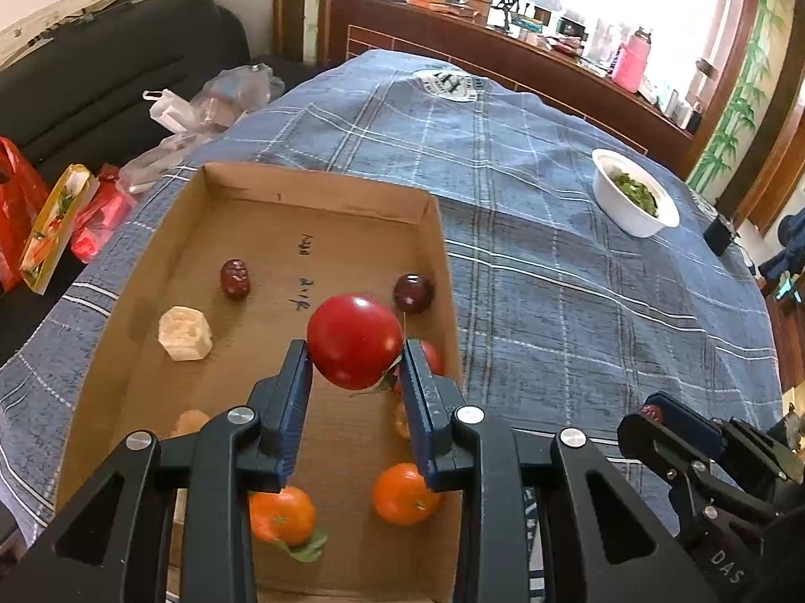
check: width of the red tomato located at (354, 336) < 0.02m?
no

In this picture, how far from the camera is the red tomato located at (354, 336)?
0.107m

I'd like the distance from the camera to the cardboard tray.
0.279m

